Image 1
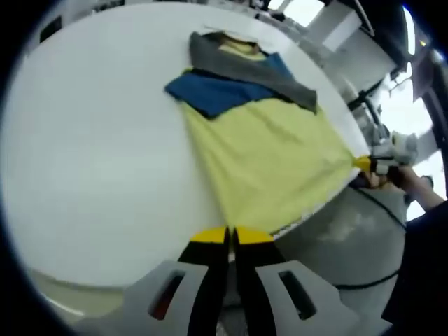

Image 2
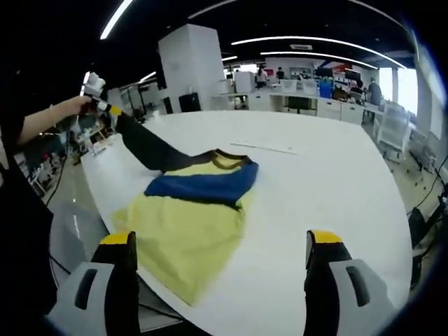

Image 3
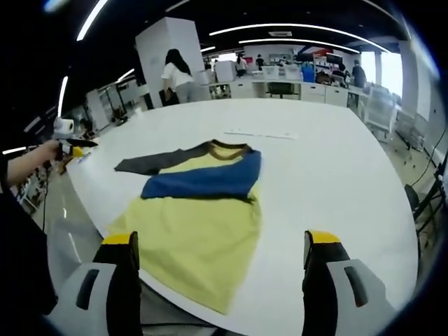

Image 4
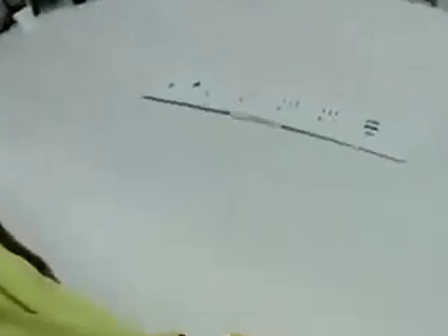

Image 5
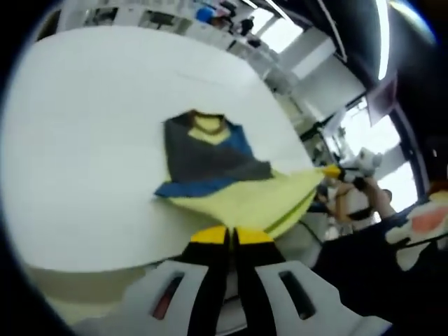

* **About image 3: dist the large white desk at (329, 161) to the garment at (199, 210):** 16 in.
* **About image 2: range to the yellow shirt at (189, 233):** 12 in.
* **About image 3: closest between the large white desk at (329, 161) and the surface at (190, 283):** The surface at (190, 283).
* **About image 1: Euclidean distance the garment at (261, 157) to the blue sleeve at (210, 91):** 5 in.
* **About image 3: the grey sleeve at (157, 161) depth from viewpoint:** 21 in.
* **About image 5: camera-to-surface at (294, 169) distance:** 26 in.
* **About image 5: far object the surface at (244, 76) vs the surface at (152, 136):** The surface at (244, 76).
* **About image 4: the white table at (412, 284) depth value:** 6 in.
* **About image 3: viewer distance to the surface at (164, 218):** 12 in.
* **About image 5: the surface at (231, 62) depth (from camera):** 36 in.
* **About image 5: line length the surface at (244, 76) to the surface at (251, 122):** 19 in.
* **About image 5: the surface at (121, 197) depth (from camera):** 9 in.
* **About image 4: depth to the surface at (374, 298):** 6 in.
